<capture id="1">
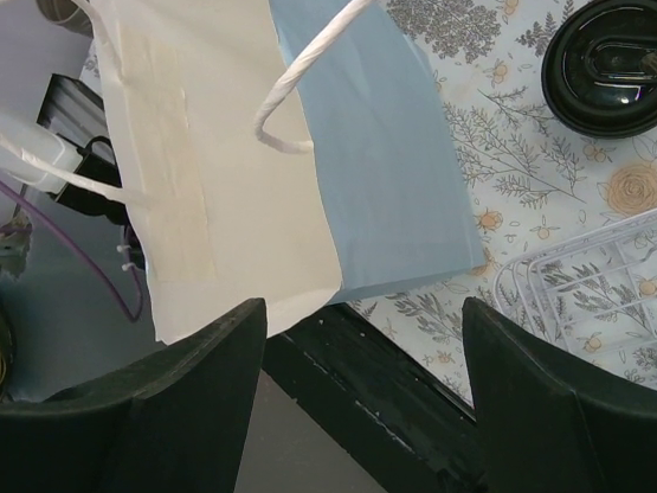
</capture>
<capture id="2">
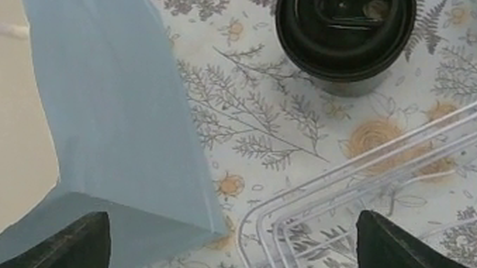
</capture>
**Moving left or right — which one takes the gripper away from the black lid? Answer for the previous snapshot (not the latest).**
left

